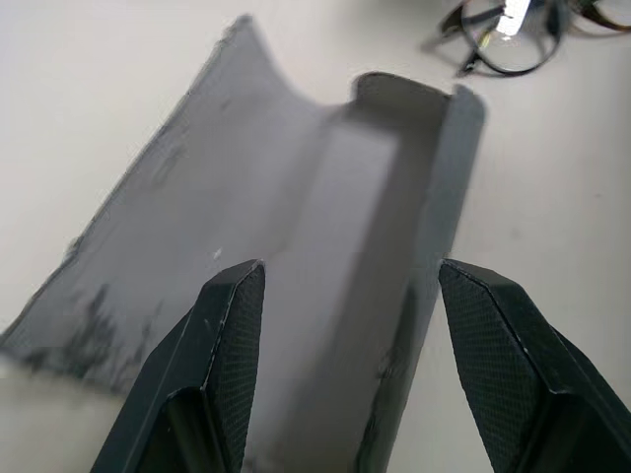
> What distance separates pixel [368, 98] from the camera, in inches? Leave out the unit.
7.3
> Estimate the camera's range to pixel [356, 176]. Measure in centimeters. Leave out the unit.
17.0
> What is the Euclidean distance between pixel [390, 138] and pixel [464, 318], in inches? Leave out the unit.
4.4
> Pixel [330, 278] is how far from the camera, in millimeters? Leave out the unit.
150
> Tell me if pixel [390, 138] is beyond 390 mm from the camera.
no
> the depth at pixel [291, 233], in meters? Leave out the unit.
0.161
